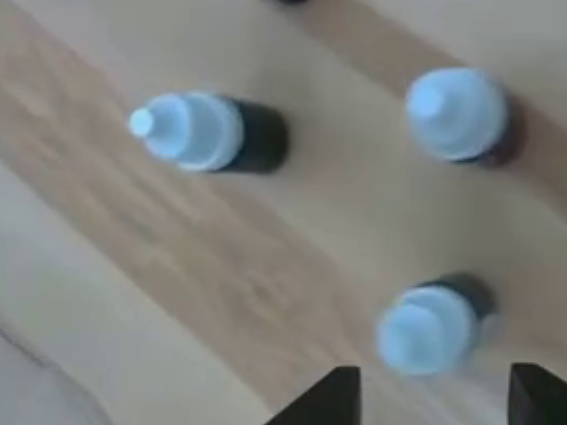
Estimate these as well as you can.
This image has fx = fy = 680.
A gripper sweeps horizontally across the image from the right edge to the left edge. Which does it pass first, the tiny white-capped bottle near (463, 119) or the small bottle near (213, 132)? The tiny white-capped bottle.
If this photo were flipped vertically, top to bottom, would the small bottle near (213, 132) be on the right or left side of the tiny white-capped bottle near (463, 119)? Left.
